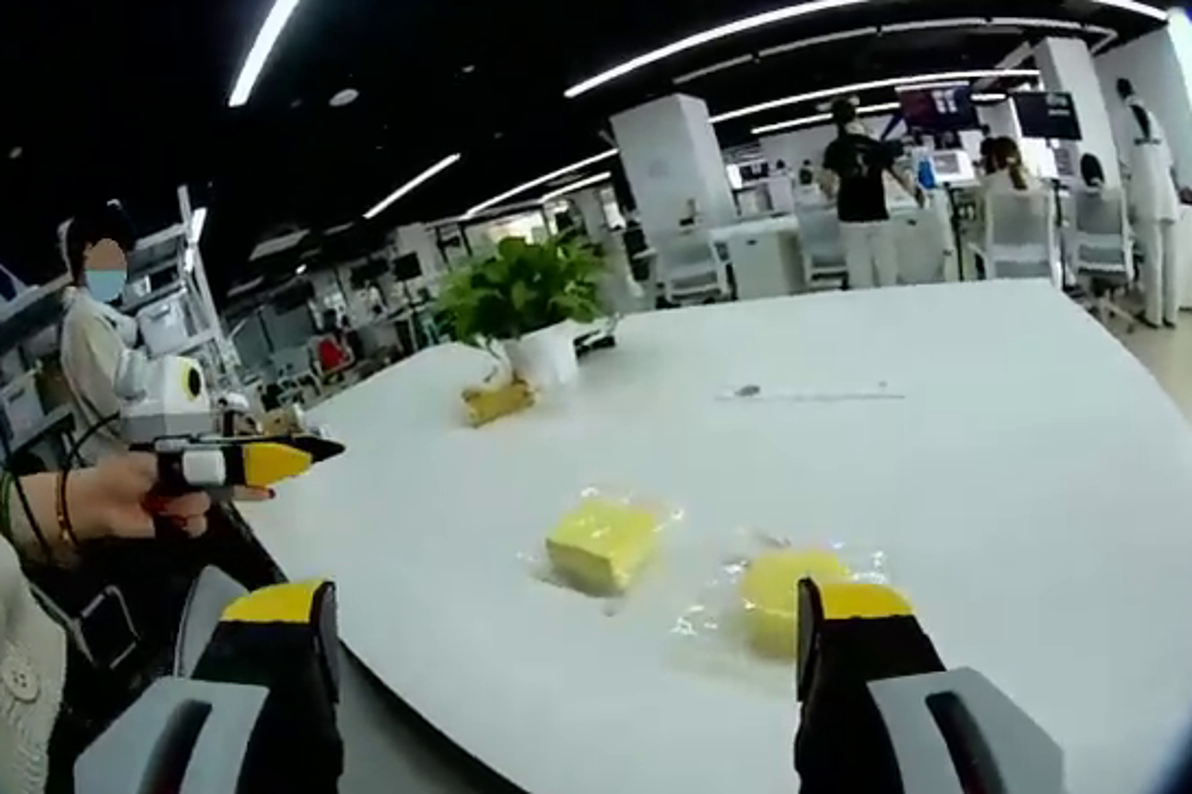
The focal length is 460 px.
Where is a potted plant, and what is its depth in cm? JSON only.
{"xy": [521, 298], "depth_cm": 84.7}
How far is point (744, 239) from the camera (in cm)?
309.1
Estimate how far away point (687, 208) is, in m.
5.596
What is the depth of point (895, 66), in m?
3.927
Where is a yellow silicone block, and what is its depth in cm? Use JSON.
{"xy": [602, 539], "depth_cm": 39.3}
